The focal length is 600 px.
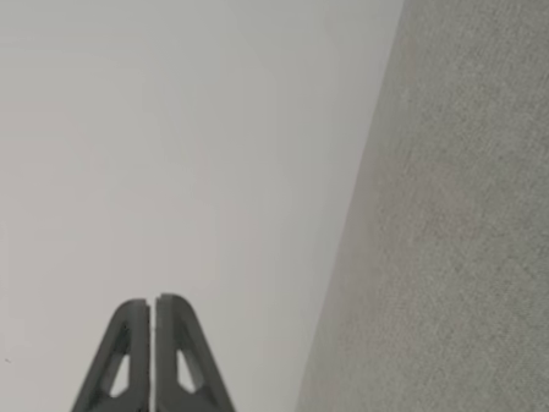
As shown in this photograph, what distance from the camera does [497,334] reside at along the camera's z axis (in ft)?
0.82

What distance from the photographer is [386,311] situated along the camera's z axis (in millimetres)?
361

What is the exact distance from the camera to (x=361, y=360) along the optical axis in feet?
1.32

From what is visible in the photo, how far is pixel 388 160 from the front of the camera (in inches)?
14.75

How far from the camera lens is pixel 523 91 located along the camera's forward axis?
24.5 cm

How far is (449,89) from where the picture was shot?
305 millimetres

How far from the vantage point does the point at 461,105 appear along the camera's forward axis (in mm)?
291

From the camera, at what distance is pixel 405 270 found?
1.098 feet
